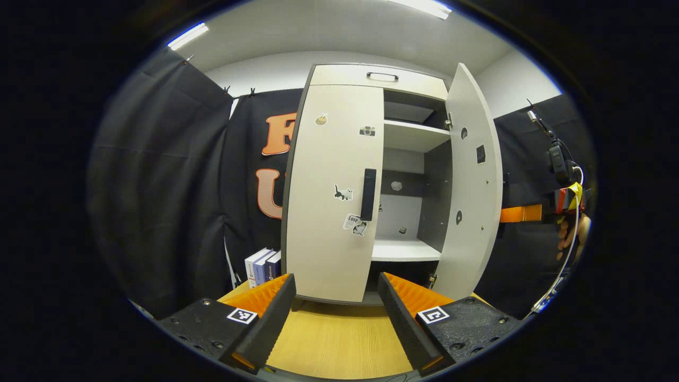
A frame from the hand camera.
what's the gap in depth from the surface at (315, 163) to the surface at (389, 192)
[centimetres] Digits only.
Answer: 27.4
Can you tell if the surface at (447, 267) is more than 20 centimetres away from the camera? (yes/no)
Answer: yes
So how far away from us is the surface at (367, 68) in this picture (centimetres)? Digits only.
Answer: 46.9
What's the depth of the surface at (316, 95) in this frame (centimetres)? Digits only.
Answer: 48.1
how far away is the surface at (457, 104) from the camera in this shot
[centimetres] Digits only.
Answer: 36.4
how far away is the surface at (294, 255) from the camera in this shot
[centimetres] Digits only.
Answer: 47.7
what is distance between the surface at (447, 267) and the surface at (457, 104)
[centimetres] Digits only.
Answer: 57.5
